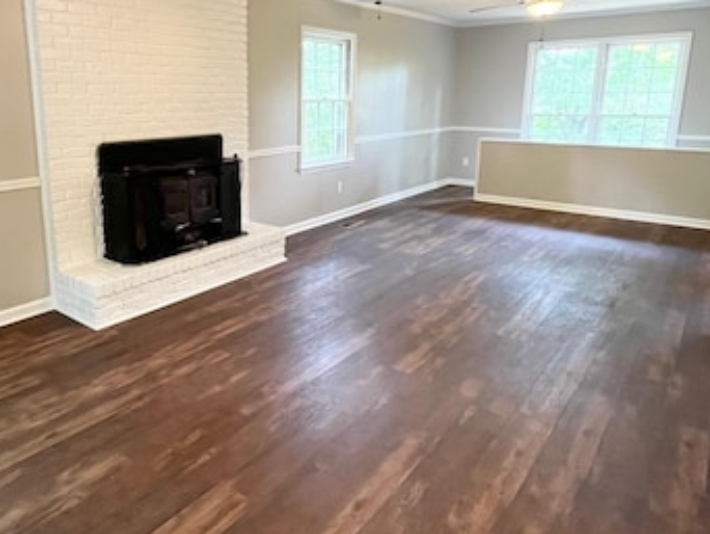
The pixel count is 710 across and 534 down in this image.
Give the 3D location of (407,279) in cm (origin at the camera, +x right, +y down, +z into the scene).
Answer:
(37, 7, 456)

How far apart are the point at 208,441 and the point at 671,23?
7.67m

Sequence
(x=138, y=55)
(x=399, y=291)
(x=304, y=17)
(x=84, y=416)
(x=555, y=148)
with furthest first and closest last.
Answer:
(x=555, y=148), (x=304, y=17), (x=399, y=291), (x=138, y=55), (x=84, y=416)

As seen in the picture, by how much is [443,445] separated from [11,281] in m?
2.80

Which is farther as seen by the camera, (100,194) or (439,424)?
(100,194)

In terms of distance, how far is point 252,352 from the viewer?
318 centimetres

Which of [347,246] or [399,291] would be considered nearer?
[399,291]

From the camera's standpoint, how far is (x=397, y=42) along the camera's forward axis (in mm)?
6935

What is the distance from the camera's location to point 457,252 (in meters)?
5.35

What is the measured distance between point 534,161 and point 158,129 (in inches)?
201

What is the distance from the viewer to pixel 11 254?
3.18 meters

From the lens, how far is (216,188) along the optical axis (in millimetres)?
4206

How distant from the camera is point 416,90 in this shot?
768 centimetres

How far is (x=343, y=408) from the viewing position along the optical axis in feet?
8.97

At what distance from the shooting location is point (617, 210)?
7.11 m

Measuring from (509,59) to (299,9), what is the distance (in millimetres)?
4339

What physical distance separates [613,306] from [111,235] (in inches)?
143

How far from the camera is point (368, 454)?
2.43 metres

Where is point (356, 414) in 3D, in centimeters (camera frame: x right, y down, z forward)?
(-3, 68, 270)

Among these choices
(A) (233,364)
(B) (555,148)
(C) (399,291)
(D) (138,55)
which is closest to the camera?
(A) (233,364)

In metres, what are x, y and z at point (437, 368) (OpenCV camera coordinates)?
(0.40, 0.54, 3.19)

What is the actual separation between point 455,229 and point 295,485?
4.39 meters
